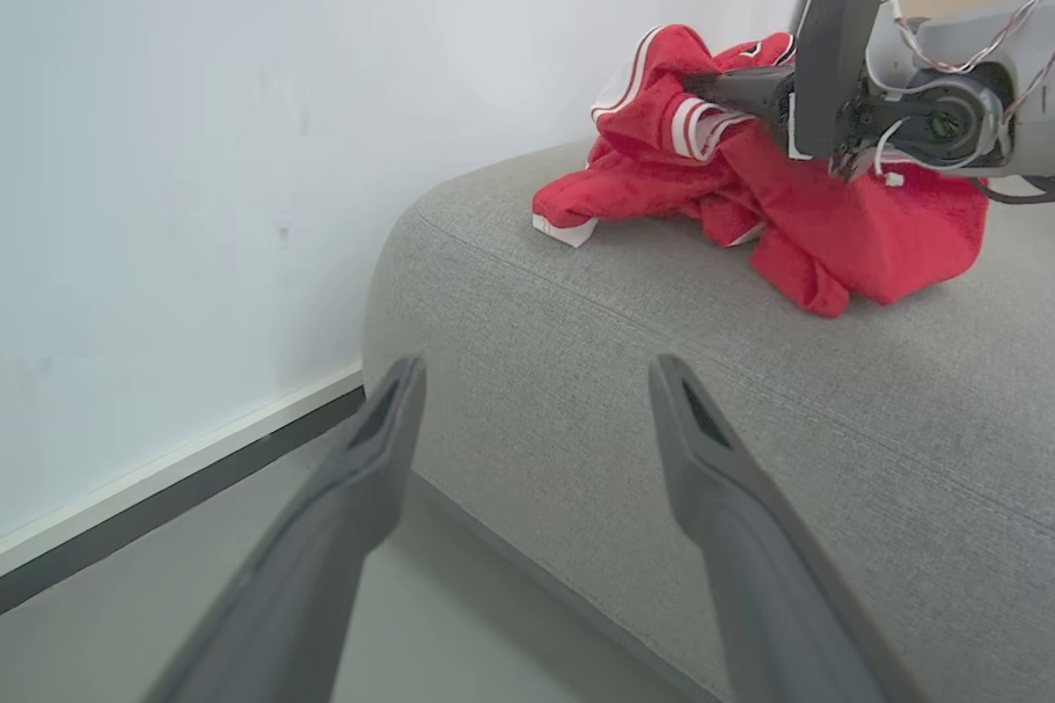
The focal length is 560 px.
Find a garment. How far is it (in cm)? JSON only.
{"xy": [870, 239], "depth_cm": 32.4}
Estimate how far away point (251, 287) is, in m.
0.502
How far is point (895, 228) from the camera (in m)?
0.334
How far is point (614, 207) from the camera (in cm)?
36.1
